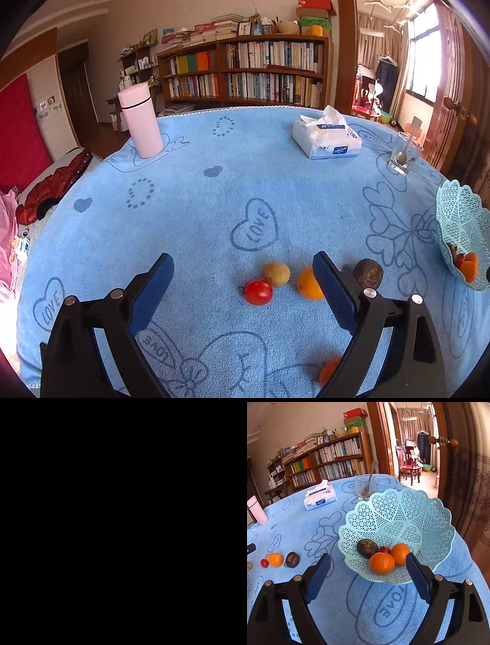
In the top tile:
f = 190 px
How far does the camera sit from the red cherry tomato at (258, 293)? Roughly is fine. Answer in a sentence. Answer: The distance between the lens and the red cherry tomato at (258, 293) is 155 millimeters.
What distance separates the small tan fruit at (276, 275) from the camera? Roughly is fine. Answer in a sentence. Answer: From the viewpoint of this photo, the small tan fruit at (276, 275) is 168 millimeters away.
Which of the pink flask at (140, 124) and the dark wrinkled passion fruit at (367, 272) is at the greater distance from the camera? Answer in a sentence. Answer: Between the pink flask at (140, 124) and the dark wrinkled passion fruit at (367, 272), the object deeper in the scene is the pink flask.
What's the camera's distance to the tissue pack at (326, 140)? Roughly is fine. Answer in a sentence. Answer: Seen from the camera, the tissue pack at (326, 140) lies at a depth of 305 millimeters.
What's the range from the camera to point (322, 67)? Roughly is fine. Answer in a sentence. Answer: From where the picture was taken, point (322, 67) is about 888 millimeters away.
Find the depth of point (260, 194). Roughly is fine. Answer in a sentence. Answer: Point (260, 194) sits 268 millimeters from the camera.
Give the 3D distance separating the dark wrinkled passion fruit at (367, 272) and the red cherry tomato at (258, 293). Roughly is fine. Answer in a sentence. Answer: From the dark wrinkled passion fruit at (367, 272) to the red cherry tomato at (258, 293) it is 117 millimeters.
